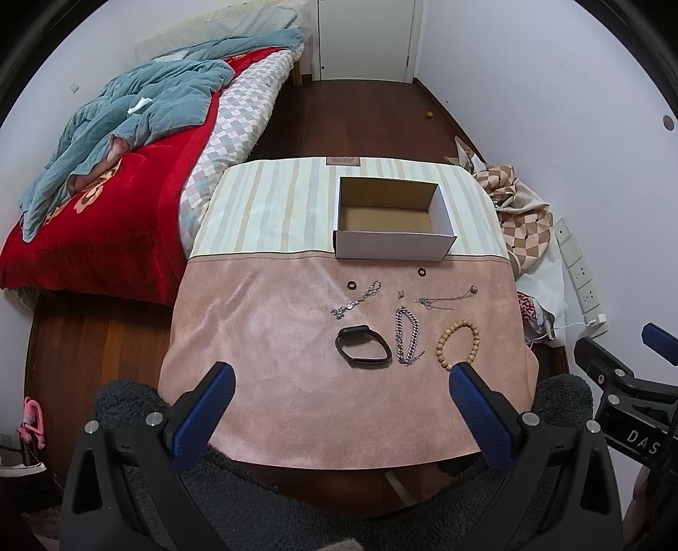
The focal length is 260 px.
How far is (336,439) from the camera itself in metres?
0.290

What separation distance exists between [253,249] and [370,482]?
2.317ft

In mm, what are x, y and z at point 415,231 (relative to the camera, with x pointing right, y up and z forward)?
(129, 99, 433)

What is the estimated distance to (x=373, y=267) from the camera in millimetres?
402

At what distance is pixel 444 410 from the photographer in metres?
0.305

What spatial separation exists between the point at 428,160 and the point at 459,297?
3.708 feet

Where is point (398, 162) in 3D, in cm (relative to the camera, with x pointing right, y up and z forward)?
(12.7, 28.0, 52.2)

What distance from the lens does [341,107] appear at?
1488mm

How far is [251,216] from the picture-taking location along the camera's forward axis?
17.56 inches

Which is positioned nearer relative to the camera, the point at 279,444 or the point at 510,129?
the point at 279,444

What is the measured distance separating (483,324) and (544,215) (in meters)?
0.658

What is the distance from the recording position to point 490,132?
39.69 inches

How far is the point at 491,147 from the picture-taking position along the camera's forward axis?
1.042 m

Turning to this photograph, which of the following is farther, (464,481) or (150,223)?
(150,223)

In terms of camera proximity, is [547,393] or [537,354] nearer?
[547,393]

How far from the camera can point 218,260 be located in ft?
1.319
